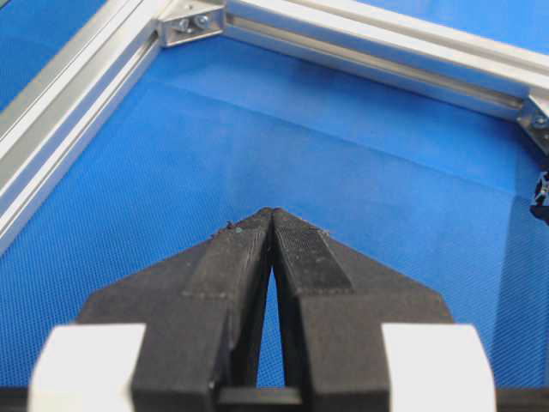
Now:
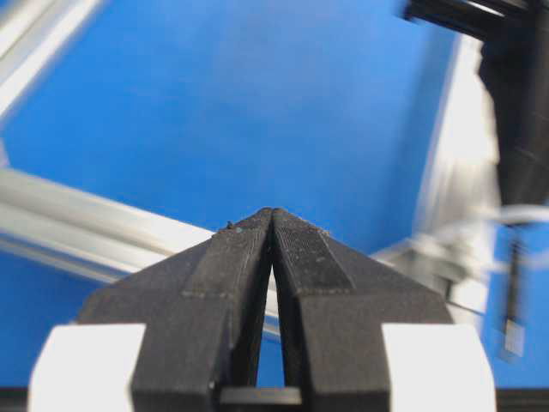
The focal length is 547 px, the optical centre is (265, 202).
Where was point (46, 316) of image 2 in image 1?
out of view
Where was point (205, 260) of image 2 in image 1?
on the gripper
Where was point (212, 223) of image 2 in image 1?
out of view
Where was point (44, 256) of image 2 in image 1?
out of view
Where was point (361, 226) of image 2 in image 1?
out of view
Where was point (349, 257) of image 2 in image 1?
on the gripper
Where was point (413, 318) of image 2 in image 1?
on the gripper
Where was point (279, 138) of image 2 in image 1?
out of view
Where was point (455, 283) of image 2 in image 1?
out of view
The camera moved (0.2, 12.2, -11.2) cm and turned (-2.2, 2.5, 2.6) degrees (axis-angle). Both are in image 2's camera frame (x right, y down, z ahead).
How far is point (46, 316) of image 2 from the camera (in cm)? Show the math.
In image 1: out of view, so can't triangulate
Estimated depth ≈ 24.5 cm
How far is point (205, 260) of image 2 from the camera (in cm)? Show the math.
In image 1: it moves with the camera, so can't triangulate
Estimated depth ≈ 9.7 cm
